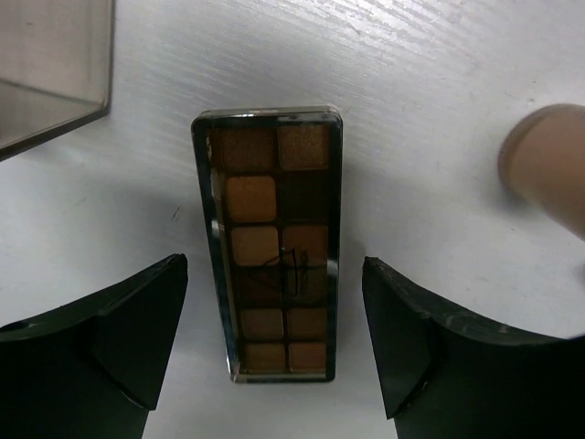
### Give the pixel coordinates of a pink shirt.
I don't see the pink shirt anywhere in the frame.

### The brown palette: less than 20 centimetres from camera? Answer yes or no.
yes

